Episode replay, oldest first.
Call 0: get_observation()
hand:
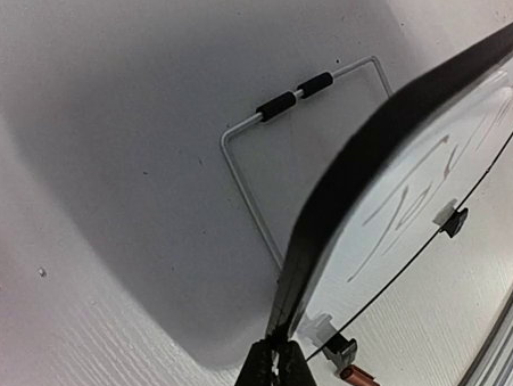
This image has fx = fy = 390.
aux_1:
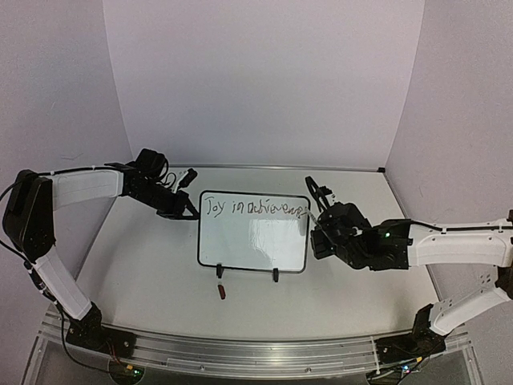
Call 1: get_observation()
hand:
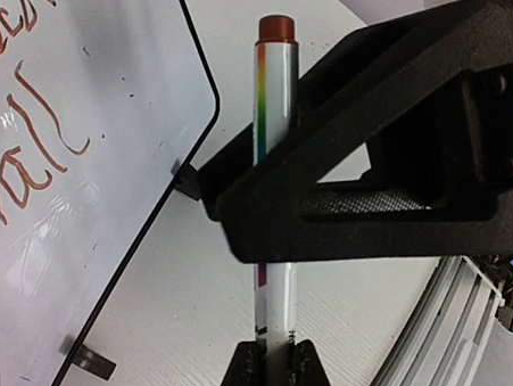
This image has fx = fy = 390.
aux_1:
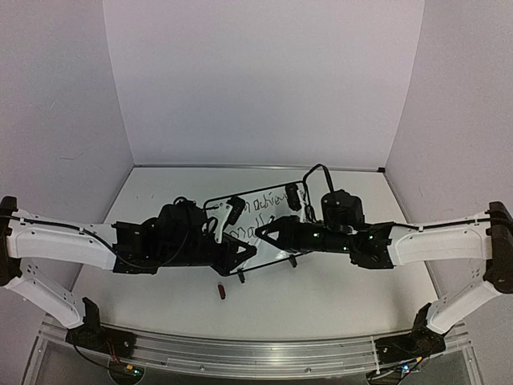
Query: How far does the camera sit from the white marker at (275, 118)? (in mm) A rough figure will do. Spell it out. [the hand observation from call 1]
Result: Eighty-two millimetres
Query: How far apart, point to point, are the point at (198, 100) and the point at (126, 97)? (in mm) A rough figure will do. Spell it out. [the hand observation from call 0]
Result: Forty-four millimetres
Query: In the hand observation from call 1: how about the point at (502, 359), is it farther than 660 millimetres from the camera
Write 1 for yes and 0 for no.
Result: 0
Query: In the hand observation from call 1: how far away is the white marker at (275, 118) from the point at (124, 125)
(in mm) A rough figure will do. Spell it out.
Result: One hundred eighty-four millimetres
